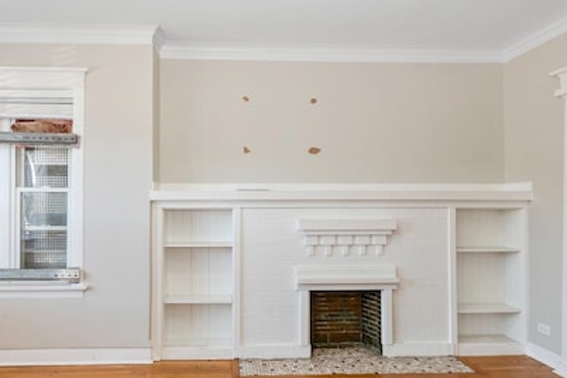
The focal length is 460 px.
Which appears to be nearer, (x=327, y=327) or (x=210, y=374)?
(x=210, y=374)

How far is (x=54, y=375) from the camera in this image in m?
3.19

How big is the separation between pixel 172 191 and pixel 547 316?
308 cm

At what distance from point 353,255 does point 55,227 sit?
2428 millimetres

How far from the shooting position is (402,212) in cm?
394

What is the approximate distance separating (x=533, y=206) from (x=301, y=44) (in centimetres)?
231

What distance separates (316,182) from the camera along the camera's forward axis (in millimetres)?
4087

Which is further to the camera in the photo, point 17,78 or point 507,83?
point 507,83

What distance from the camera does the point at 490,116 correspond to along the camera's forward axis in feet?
14.3

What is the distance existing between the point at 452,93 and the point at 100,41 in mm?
3025

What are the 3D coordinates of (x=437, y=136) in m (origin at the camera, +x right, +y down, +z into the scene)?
(1.35, -0.46, 4.28)

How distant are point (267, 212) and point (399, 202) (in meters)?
1.10

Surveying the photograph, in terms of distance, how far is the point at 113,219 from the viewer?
350cm

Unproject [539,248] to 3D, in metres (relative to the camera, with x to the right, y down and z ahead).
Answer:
(2.00, 0.48, 3.89)

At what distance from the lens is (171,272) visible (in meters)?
3.79

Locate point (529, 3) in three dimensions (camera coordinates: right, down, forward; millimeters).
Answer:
(1654, -1258, 3377)

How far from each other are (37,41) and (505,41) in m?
3.81

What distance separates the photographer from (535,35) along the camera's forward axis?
3925 mm

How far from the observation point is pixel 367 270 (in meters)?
3.85

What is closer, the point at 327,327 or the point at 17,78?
the point at 17,78

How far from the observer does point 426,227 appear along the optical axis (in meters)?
3.96
